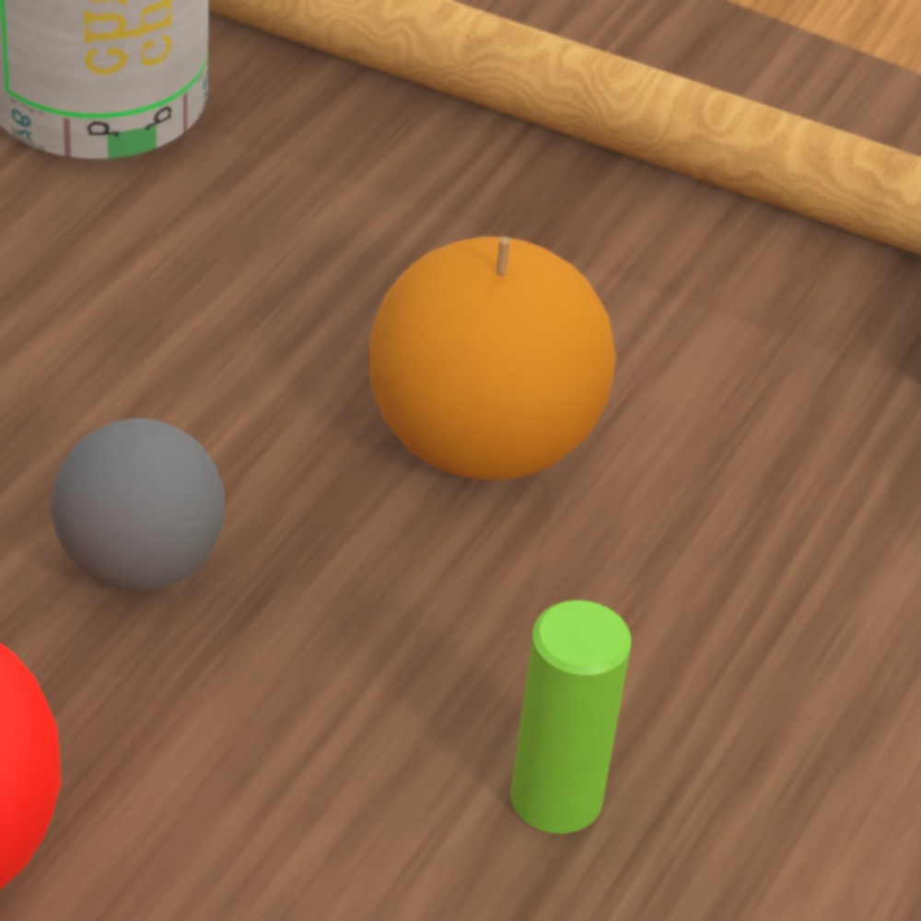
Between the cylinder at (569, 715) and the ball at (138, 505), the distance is 11 centimetres.
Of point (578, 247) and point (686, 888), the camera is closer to point (686, 888).
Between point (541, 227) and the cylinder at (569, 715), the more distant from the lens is point (541, 227).
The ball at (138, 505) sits 61 centimetres from the camera.
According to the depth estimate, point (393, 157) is 76 centimetres from the camera.
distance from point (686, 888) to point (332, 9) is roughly 30 centimetres
